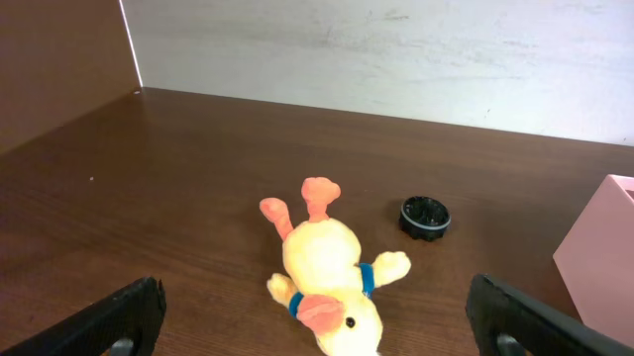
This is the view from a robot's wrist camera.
Input: If the image is covered over from the bottom upward, is the small round black cap seen at (x=426, y=218) hidden before the yellow plush duck?
Output: no
Input: Someone ordered these by distance from the lens, farthest first: the yellow plush duck, then the small round black cap seen at (x=426, y=218). Is that wrong or correct?
Output: wrong
Input: For an observer opposite the camera and looking at it, does the small round black cap seen at (x=426, y=218) appear to the left of the yellow plush duck?
Output: yes
Input: If the small round black cap seen at (x=426, y=218) were put where the yellow plush duck is and the yellow plush duck where the small round black cap seen at (x=426, y=218) is, would the yellow plush duck be moving toward the camera?
Output: no
Input: To list the yellow plush duck after the small round black cap seen at (x=426, y=218) when naming things across the image from one edge to the other, which edge, left or right, do you begin at?
Output: right
